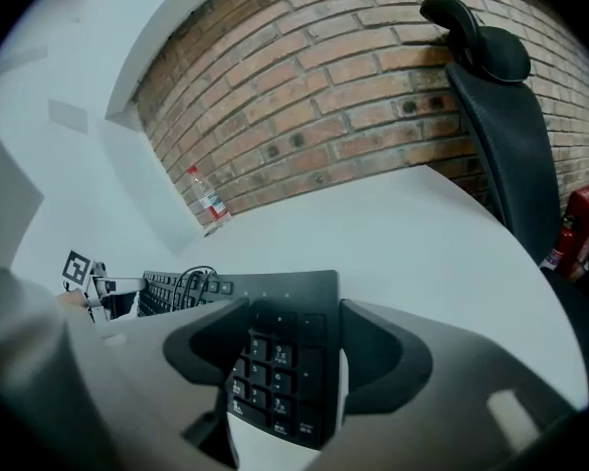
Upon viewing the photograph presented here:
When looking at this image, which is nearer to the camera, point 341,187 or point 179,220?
point 341,187

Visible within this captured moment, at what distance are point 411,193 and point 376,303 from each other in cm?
22.2

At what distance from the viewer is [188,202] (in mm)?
599

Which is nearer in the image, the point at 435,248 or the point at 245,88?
the point at 435,248

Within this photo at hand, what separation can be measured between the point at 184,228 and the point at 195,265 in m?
0.354

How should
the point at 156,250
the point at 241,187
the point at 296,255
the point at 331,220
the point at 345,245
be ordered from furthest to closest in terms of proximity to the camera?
the point at 156,250
the point at 241,187
the point at 331,220
the point at 296,255
the point at 345,245

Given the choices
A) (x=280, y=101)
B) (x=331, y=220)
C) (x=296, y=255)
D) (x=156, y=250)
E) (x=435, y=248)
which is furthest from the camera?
(x=156, y=250)

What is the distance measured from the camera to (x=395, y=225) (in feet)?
0.644

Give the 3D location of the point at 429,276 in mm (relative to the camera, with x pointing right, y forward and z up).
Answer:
(137, 123, -43)

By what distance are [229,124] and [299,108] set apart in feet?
0.682

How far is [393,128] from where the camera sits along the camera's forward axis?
27.4 centimetres

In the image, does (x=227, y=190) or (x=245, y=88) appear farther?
(x=227, y=190)

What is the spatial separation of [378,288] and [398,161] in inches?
13.59

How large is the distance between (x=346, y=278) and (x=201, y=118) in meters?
0.575

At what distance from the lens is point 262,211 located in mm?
464

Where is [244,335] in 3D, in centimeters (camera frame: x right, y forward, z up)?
(-3.7, 10.0, -7.5)

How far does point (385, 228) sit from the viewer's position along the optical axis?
0.201 m

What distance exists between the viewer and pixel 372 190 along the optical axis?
30.1 cm

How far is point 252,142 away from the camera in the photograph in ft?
1.251

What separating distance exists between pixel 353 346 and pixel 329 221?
8.48 inches

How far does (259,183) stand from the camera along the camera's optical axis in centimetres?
46.0

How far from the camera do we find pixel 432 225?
16.4 cm

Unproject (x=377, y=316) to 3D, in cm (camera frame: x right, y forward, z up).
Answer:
(4.6, 7.4, -4.5)
